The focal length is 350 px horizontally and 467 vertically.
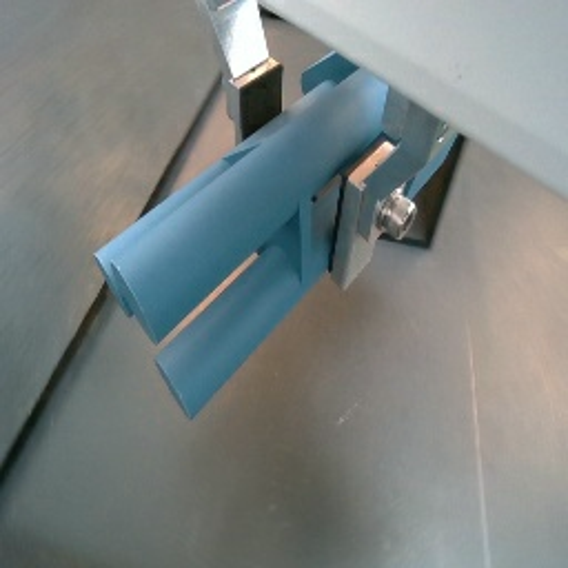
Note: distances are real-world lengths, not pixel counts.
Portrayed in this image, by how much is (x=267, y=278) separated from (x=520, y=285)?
218 mm

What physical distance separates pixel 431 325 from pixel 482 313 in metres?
0.037

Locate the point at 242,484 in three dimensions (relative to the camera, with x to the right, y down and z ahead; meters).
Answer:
(-0.018, 0.080, 0.186)

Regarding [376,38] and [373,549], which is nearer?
[376,38]

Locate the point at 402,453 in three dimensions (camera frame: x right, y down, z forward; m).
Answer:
(0.070, 0.070, 0.192)

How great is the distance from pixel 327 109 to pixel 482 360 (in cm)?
17.0

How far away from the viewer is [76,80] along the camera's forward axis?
266 millimetres

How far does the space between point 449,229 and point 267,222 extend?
0.725ft

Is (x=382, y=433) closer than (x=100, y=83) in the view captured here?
Yes

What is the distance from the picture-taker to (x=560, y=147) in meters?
0.051

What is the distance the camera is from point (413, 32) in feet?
0.198

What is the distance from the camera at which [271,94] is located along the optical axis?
15.2 centimetres

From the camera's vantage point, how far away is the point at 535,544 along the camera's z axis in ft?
0.555

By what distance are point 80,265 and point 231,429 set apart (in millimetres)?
134

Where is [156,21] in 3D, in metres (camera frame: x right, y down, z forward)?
(-0.120, -0.197, 0.340)

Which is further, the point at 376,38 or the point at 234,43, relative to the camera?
the point at 234,43

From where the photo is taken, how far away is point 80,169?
0.251m

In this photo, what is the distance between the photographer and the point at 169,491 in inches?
7.27

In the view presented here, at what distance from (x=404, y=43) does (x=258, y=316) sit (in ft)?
0.246

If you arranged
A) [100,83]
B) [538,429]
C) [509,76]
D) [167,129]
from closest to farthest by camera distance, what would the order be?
[509,76] → [538,429] → [100,83] → [167,129]

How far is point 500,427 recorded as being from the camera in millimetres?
198

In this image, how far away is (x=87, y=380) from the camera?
0.713 feet

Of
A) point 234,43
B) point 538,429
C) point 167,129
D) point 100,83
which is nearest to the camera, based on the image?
point 234,43
